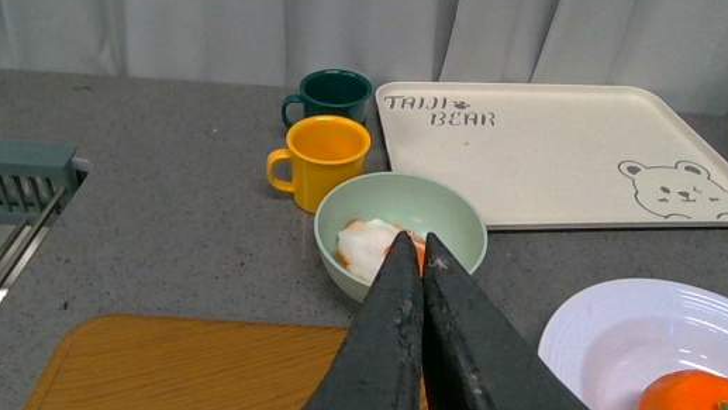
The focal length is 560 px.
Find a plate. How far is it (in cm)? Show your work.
Pixel: (544, 155)
Opposite edges: (389, 154), (723, 160)
Span in pixels = √((723 - 389)² + (160 - 154)²) = 334 px
Real span ≈ 38.0 cm
Distance from the camera = focal length · real span / span in pixels = 560 · 38.0 / 334 = 63.7 cm
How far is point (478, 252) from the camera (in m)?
0.427
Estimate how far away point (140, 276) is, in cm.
45.1
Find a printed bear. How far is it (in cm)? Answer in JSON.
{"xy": [682, 190], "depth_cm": 58.9}
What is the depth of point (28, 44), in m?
0.703
